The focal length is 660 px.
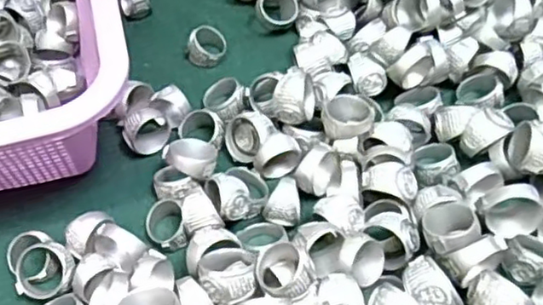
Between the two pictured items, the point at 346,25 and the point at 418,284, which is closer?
the point at 418,284

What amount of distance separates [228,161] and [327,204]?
67mm

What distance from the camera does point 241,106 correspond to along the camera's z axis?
0.38m

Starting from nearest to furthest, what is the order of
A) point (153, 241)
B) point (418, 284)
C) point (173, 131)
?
1. point (418, 284)
2. point (153, 241)
3. point (173, 131)

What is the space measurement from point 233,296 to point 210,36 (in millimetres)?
184

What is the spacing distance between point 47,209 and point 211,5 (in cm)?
18.3

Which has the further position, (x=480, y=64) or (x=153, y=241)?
(x=480, y=64)

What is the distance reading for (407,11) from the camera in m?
0.40

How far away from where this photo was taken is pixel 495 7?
1.274 ft

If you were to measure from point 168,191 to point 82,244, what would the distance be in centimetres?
5.3

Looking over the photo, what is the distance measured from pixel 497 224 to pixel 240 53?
18.6 centimetres

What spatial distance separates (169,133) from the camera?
37.2cm

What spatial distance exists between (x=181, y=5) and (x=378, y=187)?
0.20 meters

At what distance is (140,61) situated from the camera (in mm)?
414

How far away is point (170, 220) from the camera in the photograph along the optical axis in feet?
1.12

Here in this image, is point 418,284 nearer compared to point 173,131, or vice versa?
point 418,284

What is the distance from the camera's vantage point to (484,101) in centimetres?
37.9

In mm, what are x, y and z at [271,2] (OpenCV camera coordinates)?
(-1, -98, 436)

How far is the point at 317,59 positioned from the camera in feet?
1.24

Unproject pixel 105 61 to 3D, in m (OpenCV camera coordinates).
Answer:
(-0.079, -0.043, 0.306)

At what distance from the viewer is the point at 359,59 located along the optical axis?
385 millimetres

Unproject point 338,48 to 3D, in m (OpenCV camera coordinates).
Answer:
(0.037, -0.059, 0.381)

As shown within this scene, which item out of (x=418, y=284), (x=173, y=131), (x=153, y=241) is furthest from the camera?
(x=173, y=131)
